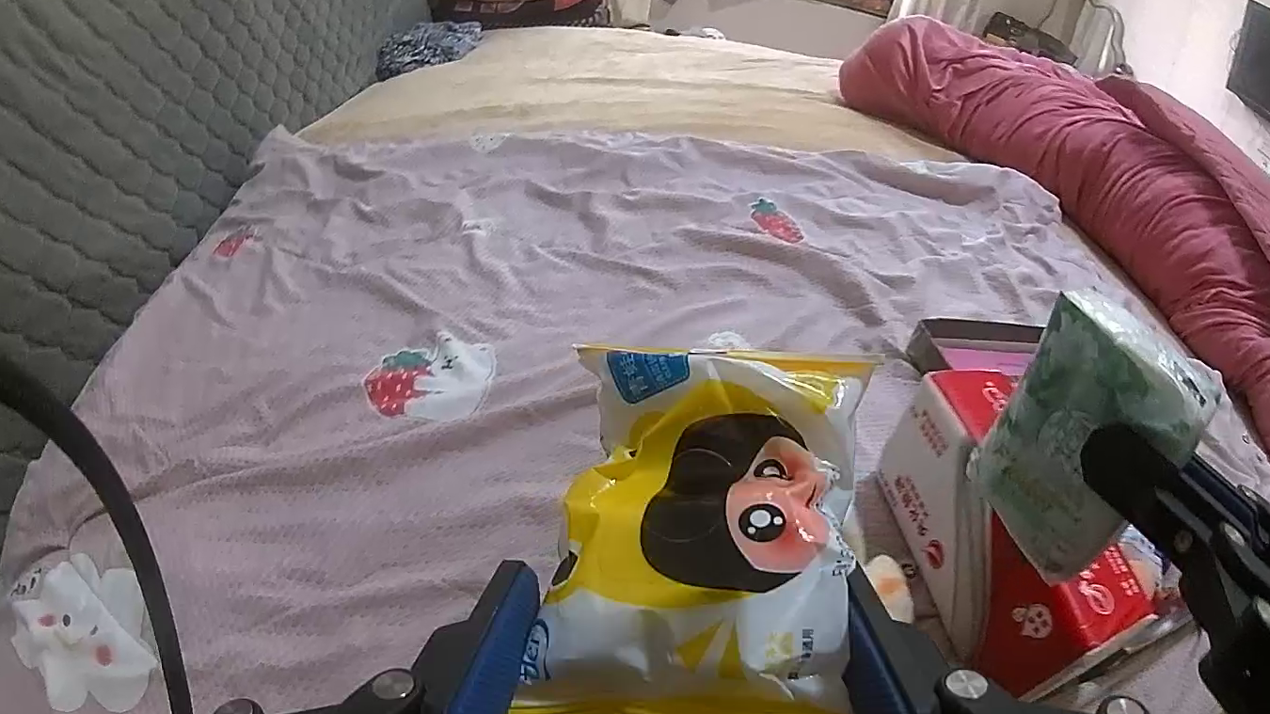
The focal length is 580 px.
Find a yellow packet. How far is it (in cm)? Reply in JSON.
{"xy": [691, 614], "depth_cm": 9.7}
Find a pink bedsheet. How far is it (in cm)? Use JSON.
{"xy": [1141, 173], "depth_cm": 67.6}
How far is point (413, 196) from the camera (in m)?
0.529
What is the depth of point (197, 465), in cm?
26.7
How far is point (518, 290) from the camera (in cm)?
45.3
